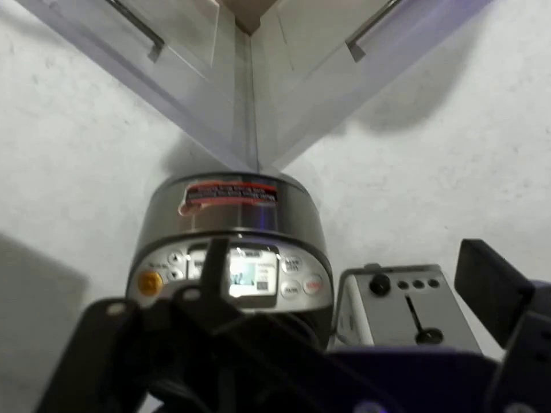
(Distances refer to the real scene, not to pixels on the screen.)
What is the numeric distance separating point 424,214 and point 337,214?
11.9 centimetres

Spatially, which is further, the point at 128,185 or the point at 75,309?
the point at 75,309

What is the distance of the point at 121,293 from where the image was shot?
643mm

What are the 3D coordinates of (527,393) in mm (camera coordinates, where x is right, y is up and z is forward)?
(43, -32, 74)

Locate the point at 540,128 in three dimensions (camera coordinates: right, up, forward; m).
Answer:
(0.311, 0.092, 0.505)

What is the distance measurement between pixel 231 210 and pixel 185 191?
61mm

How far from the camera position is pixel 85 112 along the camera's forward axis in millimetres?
453

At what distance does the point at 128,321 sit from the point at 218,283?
0.105ft

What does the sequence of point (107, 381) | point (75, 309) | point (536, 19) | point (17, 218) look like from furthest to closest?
point (75, 309) > point (17, 218) > point (536, 19) > point (107, 381)

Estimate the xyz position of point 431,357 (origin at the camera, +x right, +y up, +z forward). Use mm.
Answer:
(35, -34, 95)

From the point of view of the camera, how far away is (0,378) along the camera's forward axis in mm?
753

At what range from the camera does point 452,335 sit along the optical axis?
1.795 feet

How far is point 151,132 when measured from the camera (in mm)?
475

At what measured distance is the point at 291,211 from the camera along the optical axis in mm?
432

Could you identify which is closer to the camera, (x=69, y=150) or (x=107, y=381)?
(x=107, y=381)

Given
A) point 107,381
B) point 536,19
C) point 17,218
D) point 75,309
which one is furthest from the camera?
point 75,309

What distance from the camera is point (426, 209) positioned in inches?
22.55

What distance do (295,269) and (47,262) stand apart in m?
0.395

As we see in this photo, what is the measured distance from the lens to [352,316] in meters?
0.601

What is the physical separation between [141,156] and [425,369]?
0.455m

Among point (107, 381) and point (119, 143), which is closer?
point (107, 381)

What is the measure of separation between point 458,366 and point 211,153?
0.434 metres

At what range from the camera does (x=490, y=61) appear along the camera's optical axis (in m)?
0.449
